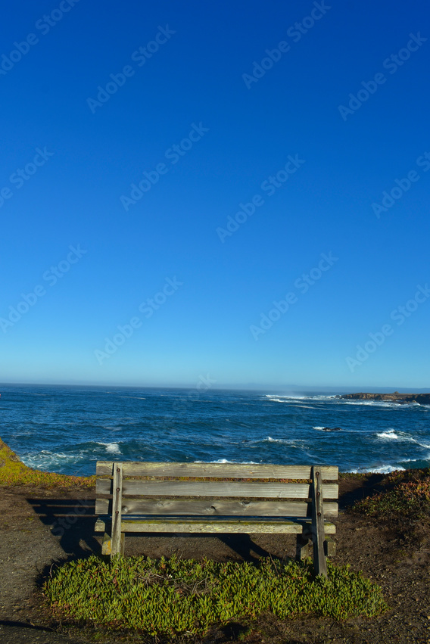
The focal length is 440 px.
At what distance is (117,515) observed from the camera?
5.98m

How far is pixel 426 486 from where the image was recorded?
31.2 feet

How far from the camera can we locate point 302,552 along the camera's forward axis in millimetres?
6328

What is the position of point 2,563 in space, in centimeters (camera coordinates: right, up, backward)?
(-328, -376, -664)

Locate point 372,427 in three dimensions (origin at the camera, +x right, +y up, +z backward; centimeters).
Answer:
(1681, -1153, -4701)

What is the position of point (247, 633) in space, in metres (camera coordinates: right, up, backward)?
(0.34, -3.38, -4.69)

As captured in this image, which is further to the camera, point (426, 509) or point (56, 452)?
point (56, 452)

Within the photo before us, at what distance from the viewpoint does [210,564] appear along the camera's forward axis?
20.3ft

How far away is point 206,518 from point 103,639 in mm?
2317

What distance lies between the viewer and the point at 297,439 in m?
34.1

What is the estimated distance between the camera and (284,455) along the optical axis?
26116 millimetres

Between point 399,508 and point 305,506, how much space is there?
3812mm

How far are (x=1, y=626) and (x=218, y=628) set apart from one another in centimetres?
239

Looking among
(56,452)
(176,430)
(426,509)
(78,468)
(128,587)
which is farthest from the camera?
(176,430)

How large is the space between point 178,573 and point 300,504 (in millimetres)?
1880

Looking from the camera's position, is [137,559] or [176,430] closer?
[137,559]

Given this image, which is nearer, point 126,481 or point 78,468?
point 126,481

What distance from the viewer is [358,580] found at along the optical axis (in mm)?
5911

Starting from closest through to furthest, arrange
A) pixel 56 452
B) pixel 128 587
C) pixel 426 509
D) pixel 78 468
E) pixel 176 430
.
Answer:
pixel 128 587 → pixel 426 509 → pixel 78 468 → pixel 56 452 → pixel 176 430

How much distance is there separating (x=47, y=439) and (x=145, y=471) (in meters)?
26.1

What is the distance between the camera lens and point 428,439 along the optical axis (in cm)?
3795

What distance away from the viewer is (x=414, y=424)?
52.2 m

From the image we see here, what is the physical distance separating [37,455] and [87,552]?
18.2 meters
